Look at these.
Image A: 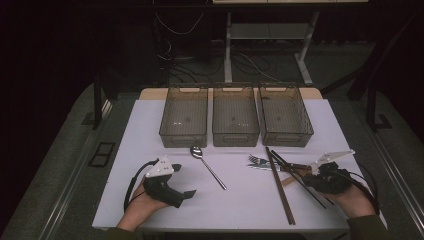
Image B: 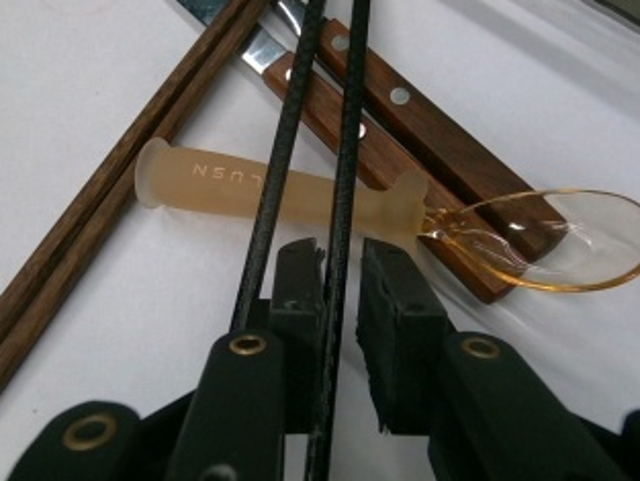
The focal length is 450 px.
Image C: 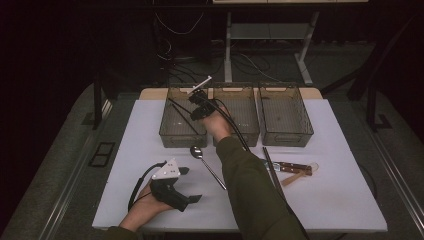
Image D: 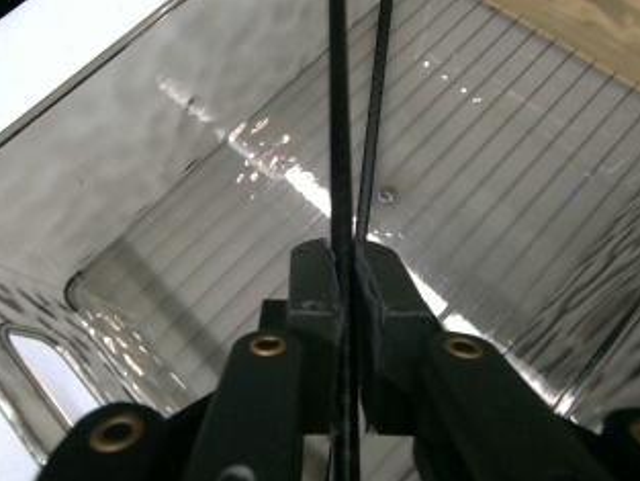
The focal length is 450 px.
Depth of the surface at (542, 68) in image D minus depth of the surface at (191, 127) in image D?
~0.029m.
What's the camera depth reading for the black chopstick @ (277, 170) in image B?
~0.098m.
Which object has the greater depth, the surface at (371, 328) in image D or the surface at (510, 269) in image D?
The surface at (510, 269) in image D.
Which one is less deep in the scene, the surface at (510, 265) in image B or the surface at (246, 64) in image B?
The surface at (510, 265) in image B.
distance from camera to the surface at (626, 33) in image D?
~0.204m.
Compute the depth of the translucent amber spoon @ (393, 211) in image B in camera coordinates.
~0.097m.
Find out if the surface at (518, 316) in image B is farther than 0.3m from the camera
No.
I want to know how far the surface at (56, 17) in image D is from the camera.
~0.242m.
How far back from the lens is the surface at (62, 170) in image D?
~0.148m.
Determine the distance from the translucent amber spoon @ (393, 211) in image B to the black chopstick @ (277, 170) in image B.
~0.027m.
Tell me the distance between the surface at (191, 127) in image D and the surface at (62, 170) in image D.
~0.055m.
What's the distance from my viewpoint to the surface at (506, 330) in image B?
~0.126m.
